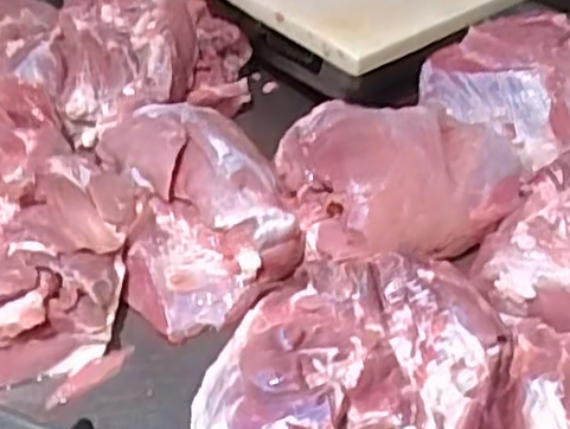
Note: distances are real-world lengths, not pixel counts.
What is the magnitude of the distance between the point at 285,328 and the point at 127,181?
9.01 inches

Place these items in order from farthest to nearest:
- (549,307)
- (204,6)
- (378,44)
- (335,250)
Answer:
(204,6) > (378,44) > (335,250) > (549,307)

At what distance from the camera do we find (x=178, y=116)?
2.586 ft

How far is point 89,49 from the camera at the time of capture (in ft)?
2.83

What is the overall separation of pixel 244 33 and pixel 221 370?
0.50m

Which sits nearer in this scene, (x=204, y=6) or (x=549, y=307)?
(x=549, y=307)

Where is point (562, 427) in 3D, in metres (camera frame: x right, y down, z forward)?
(0.190, 0.145, 0.562)

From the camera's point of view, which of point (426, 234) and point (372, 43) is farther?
point (372, 43)

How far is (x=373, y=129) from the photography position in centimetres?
77.4

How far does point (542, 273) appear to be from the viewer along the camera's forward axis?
69.0cm

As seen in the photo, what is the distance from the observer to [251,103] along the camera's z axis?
98.5cm

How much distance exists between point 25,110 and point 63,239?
195mm

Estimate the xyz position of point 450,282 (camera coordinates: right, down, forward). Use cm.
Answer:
(13.6, 5.6, 67.1)

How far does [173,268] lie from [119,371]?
0.10 metres

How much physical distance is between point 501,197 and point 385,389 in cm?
25.1

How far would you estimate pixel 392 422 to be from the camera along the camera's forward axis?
0.57 m

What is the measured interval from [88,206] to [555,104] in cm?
46.6

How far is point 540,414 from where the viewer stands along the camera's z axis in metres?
0.56

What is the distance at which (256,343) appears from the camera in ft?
2.05

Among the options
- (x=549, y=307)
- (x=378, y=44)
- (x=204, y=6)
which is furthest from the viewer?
(x=204, y=6)

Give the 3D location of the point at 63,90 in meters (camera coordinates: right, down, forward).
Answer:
(-0.228, -0.128, 0.836)

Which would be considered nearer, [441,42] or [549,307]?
[549,307]

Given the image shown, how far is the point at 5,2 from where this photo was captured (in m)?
0.99
